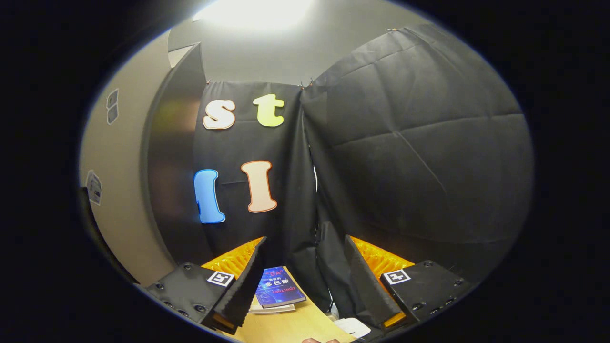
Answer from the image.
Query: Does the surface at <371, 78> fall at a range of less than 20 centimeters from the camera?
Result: No
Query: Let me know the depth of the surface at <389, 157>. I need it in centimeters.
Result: 43.1
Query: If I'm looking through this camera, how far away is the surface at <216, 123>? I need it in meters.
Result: 0.669
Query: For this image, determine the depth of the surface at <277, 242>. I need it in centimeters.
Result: 80.2
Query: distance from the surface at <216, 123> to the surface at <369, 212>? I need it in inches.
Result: 34.0
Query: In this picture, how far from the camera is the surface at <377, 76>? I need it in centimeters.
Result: 42.8
